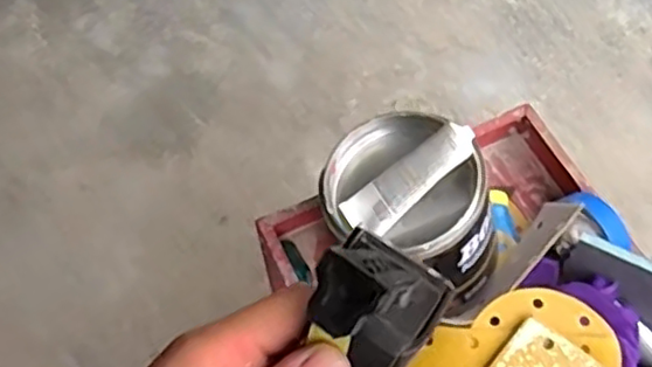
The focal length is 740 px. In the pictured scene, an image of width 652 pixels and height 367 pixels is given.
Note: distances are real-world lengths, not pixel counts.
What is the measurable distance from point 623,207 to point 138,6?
4.206 feet

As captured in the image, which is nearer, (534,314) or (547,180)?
(534,314)

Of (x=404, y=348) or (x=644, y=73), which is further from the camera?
(x=644, y=73)

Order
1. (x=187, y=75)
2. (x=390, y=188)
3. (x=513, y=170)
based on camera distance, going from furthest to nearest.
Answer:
(x=187, y=75), (x=513, y=170), (x=390, y=188)

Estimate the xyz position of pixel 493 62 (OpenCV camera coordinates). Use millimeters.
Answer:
(417, -301, 1813)

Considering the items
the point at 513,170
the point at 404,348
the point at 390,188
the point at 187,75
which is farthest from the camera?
the point at 187,75

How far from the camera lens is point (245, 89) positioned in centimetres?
178.0

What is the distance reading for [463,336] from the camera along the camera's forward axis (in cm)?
68.4

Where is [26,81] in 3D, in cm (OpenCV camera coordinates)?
(-73.2, -25.0, 180.9)

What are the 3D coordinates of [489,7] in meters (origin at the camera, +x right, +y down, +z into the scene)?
(0.423, -0.456, 1.889)

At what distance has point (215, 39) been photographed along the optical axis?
1852mm

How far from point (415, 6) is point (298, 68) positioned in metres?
0.355

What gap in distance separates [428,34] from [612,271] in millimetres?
1249

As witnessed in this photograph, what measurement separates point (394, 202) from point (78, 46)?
136.9 centimetres

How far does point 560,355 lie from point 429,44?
1302mm

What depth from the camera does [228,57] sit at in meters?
1.815

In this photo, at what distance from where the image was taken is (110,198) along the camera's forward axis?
1696 millimetres

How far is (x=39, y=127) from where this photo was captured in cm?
174.8

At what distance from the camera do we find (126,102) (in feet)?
5.694

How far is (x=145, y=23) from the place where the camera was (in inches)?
74.57

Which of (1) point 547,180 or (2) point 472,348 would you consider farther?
(1) point 547,180

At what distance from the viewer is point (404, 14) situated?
6.180 feet
